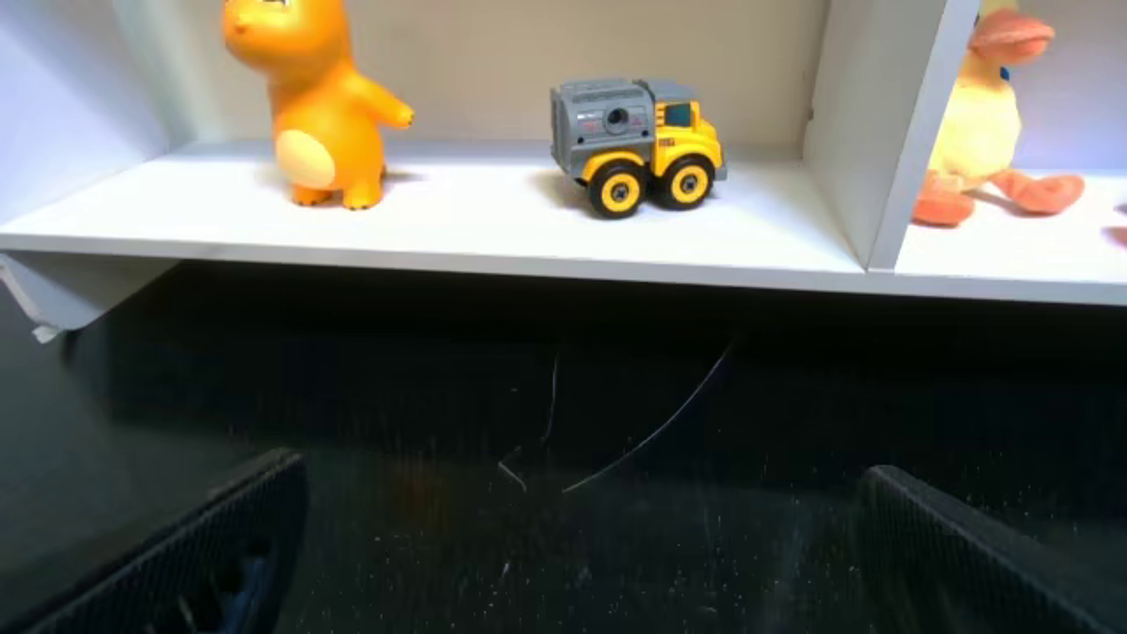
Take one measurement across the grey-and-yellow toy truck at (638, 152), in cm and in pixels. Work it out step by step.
Actual span ≈ 6.5 cm
Edge pixels: (633, 81), (642, 199)
Apparent span = √((642 - 633)² + (199 - 81)²) = 118 px
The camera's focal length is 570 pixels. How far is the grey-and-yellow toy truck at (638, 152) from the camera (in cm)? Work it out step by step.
Distance from the camera = focal length · actual span / apparent span = 570 · 6.5 / 118 = 31.4 cm
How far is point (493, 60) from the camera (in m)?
0.436
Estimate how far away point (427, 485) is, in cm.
29.2
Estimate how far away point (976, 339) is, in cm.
37.1
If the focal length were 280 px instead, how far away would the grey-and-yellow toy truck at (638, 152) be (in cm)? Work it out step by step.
Distance from the camera = focal length · actual span / apparent span = 280 · 6.5 / 118 = 15.4 cm
